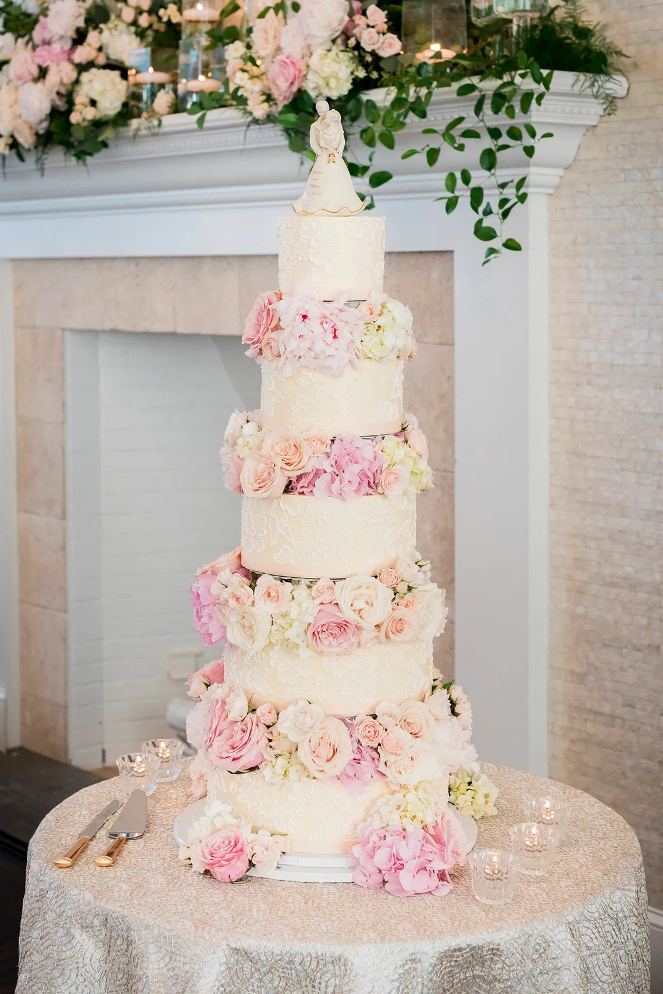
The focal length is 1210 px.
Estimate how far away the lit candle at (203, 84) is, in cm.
344.9
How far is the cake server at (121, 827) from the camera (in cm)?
202.0
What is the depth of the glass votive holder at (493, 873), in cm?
174.9
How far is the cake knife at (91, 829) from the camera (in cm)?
198.1
